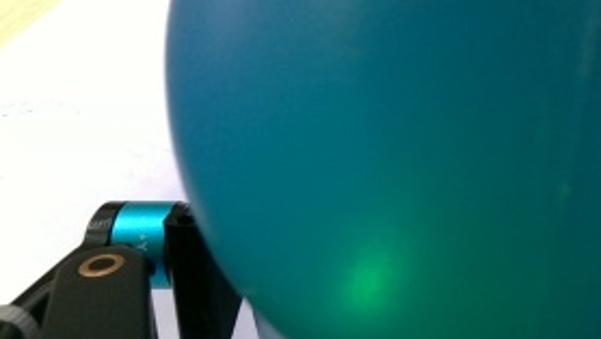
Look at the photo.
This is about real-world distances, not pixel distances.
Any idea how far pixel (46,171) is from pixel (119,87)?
Approximately 5.5 centimeters

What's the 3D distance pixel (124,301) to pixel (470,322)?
Approximately 4.9 centimeters

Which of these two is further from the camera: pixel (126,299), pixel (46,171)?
Pixel (46,171)

